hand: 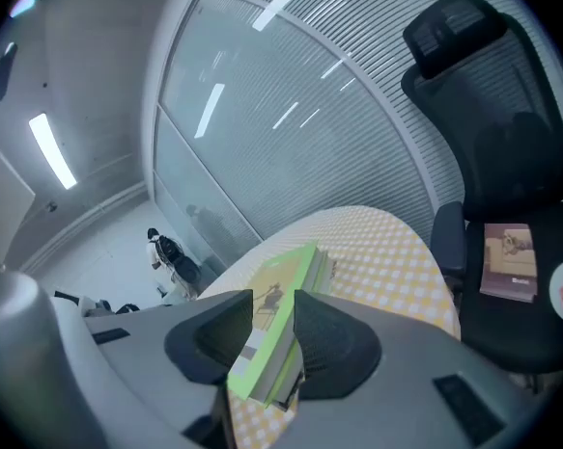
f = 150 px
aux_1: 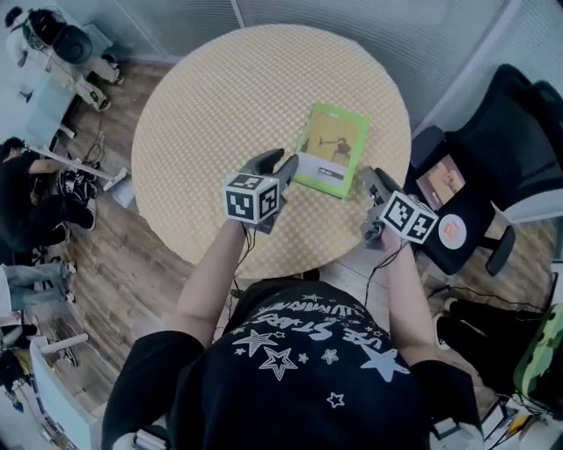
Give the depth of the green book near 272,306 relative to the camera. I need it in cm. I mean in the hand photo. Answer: Approx. 18.0cm.
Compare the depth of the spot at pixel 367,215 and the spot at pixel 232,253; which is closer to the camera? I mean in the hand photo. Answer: The spot at pixel 367,215.
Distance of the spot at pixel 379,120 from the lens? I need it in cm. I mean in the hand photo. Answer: Approx. 42.7cm.
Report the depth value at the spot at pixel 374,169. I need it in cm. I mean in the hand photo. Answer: Approx. 54.6cm.
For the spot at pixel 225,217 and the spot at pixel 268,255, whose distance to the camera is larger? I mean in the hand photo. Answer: The spot at pixel 225,217.
